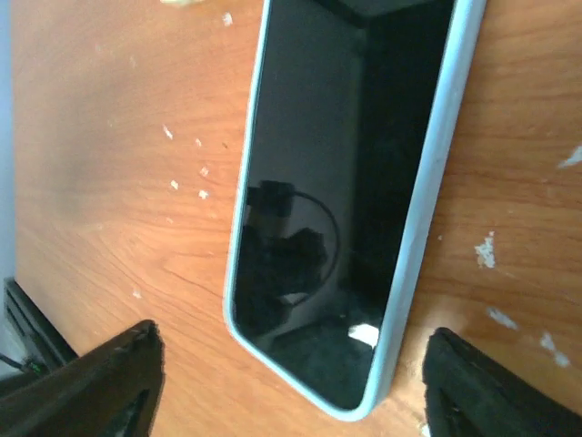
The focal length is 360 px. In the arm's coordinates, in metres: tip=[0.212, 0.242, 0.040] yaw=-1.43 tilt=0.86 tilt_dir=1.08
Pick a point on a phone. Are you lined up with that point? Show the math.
Phone: at (358, 86)
Spot straight below the gripper: (342, 320)
Gap right in the picture ≈ 0.007 m
Gap up in the picture ≈ 0.071 m
Picture right, in the arm's axes = (cos(yaw), sin(yaw)) = (cos(-1.43), sin(-1.43)) = (0.140, -0.990)
Picture up, in the arm's axes = (-sin(yaw), cos(yaw)) = (0.990, 0.140)
Move = gap right × picture right + gap up × picture up = 0.007 × (0.140, -0.990) + 0.071 × (0.990, 0.140) = (0.071, 0.003) m
Goal = tip + move = (0.212, 0.242) + (0.071, 0.003) = (0.283, 0.245) m
Distance to move = √(0.071² + 0.003²) = 0.071 m
Lined up (within 0.02 m)? 0.071 ≥ 0.02, so no
